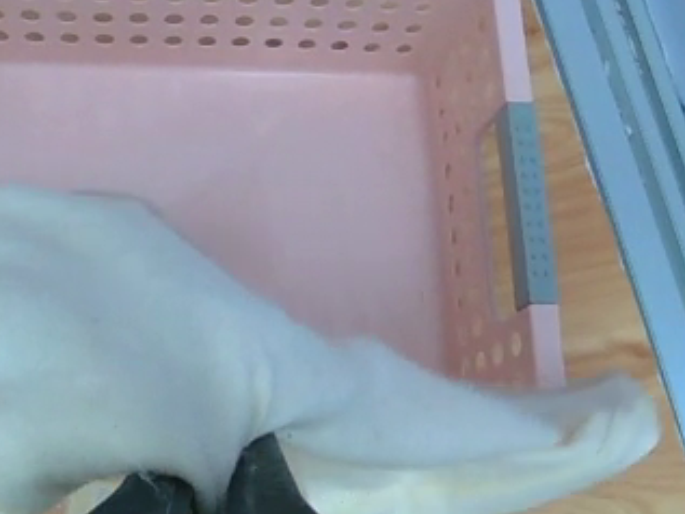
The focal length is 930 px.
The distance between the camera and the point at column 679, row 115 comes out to 51.0cm.
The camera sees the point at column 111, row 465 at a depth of 12.9cm.
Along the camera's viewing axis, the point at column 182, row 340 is 14.4cm out.
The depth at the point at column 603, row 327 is 43.4cm.
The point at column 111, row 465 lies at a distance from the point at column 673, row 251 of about 40.5cm.
